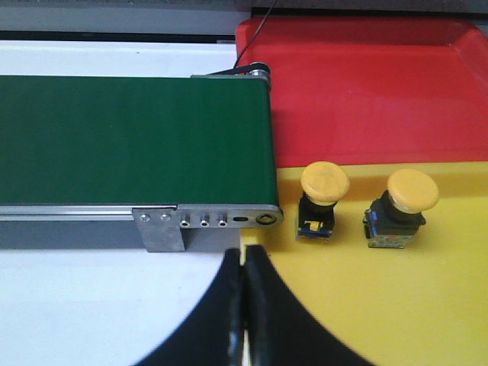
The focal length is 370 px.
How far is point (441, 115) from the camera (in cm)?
44.3
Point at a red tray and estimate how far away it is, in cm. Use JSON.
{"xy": [370, 91], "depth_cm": 46.8}
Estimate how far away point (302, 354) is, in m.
0.062
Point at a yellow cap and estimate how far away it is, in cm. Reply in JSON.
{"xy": [324, 179], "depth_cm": 28.8}
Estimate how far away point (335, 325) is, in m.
0.294
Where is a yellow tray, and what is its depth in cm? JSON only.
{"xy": [409, 305], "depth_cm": 30.5}
